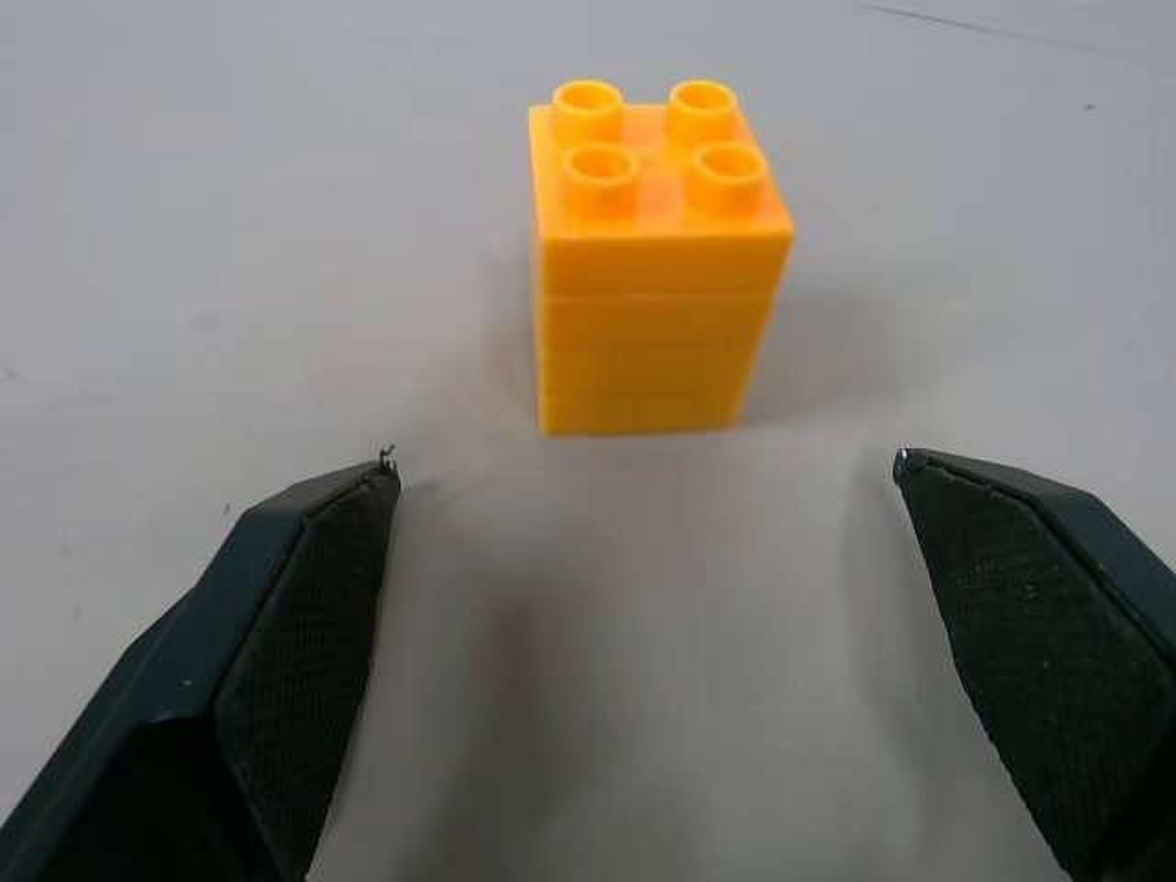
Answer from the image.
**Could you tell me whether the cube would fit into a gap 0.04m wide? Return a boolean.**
True

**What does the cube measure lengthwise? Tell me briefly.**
My estimate is 0.046m.

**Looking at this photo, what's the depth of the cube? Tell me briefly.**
That's 0.088m.

